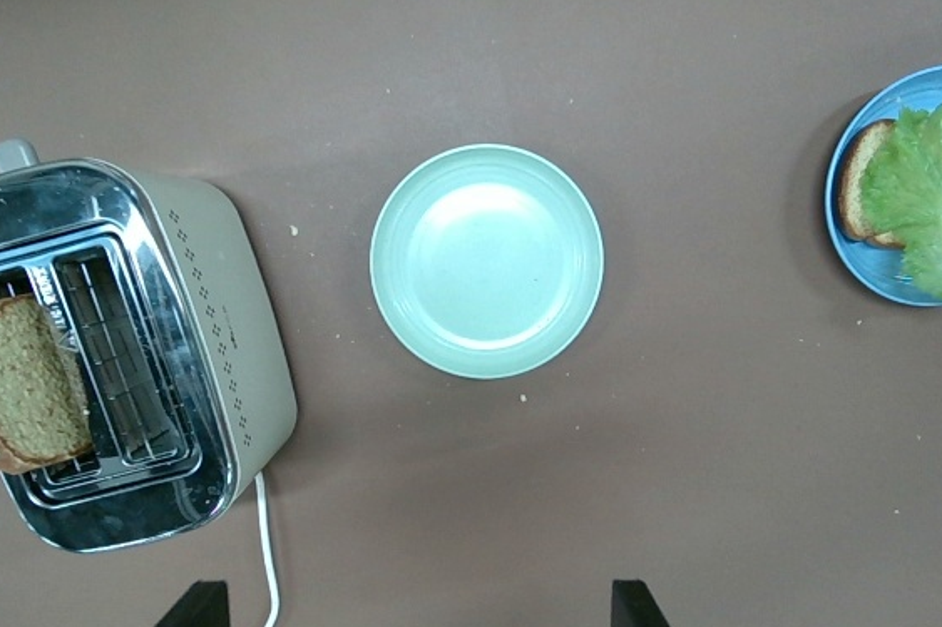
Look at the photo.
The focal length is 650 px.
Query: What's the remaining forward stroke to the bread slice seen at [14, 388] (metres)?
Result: Around 0.222 metres
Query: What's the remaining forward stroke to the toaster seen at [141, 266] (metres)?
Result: Around 0.239 metres
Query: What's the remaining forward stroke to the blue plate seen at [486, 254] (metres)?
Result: Around 0.412 metres
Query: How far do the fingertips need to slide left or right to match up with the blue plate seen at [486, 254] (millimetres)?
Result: 29 millimetres to the right
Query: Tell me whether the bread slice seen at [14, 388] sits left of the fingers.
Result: Yes
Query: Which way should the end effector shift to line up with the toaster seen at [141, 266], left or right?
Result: Left
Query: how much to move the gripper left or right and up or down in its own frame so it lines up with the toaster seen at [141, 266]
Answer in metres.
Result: 0.187 metres to the left, 0.093 metres up
